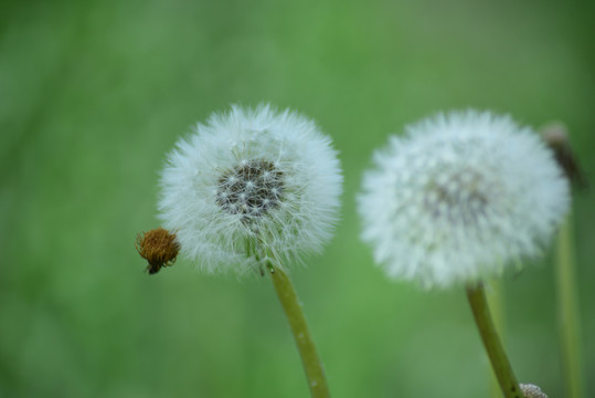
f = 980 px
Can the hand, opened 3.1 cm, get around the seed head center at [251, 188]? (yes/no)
Yes.
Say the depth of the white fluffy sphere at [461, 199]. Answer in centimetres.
19.1 cm.
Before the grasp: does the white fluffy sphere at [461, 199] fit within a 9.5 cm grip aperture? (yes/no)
Yes.
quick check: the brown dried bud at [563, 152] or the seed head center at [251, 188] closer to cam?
The seed head center.
